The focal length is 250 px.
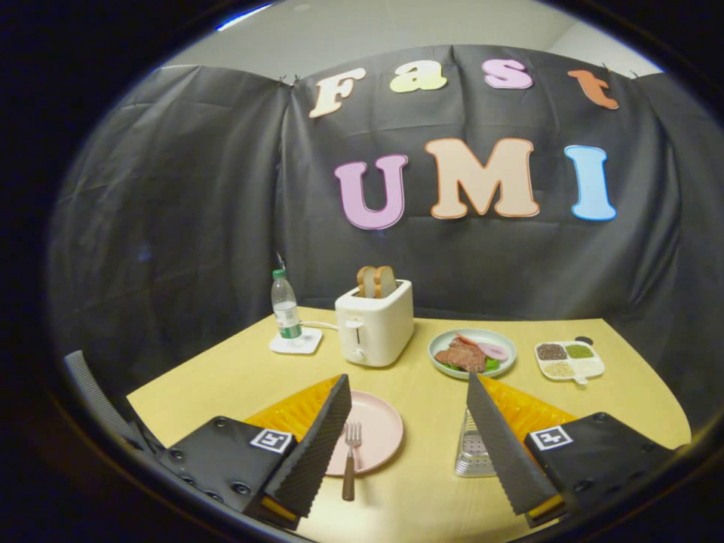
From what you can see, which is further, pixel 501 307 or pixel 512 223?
pixel 501 307

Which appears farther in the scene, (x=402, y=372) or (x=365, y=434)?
(x=402, y=372)

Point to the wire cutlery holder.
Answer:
(473,456)

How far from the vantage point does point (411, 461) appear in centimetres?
24.2

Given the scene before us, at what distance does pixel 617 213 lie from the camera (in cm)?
42.2

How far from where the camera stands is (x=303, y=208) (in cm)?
95.3

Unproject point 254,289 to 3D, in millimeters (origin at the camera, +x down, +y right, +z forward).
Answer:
(77, -452, 957)

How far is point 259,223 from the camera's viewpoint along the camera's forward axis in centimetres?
94.4

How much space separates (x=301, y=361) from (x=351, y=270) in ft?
1.517

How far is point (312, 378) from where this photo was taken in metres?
0.480

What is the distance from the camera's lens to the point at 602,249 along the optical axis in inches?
18.72

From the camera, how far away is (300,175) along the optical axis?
927mm

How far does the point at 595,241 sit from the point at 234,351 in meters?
1.134

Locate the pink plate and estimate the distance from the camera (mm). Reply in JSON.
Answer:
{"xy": [382, 430], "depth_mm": 309}

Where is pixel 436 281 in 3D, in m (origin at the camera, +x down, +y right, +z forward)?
(0.038, 0.243, 0.784)

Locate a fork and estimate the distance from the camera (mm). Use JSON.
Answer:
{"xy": [351, 458], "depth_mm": 254}

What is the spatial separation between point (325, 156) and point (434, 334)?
0.827 meters

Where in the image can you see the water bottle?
(286, 305)

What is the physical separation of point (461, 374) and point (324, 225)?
753 millimetres

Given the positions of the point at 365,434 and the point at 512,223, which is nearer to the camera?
the point at 365,434

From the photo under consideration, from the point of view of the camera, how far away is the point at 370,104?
0.734 metres
